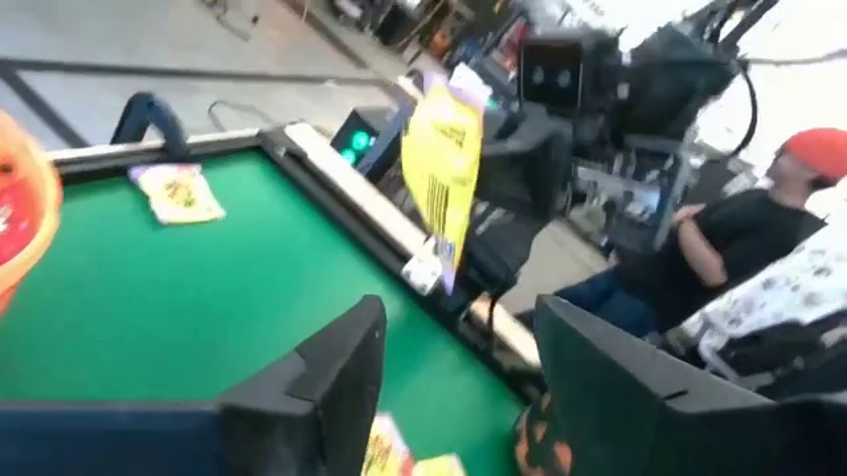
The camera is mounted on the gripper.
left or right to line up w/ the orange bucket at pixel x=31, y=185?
left
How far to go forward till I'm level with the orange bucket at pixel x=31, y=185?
around 13.7 centimetres
